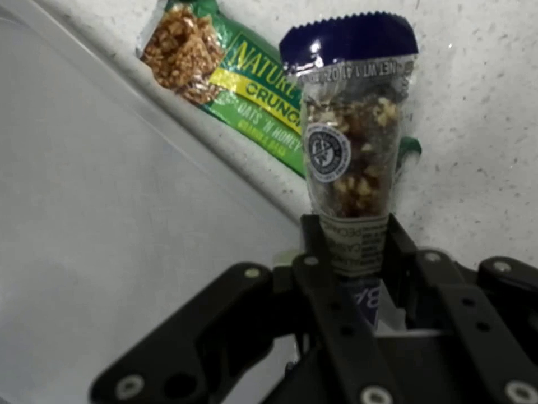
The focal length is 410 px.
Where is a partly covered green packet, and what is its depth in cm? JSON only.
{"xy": [212, 60], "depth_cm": 17.2}
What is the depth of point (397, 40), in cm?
12.5
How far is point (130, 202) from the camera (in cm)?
23.1
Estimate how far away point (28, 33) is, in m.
0.199
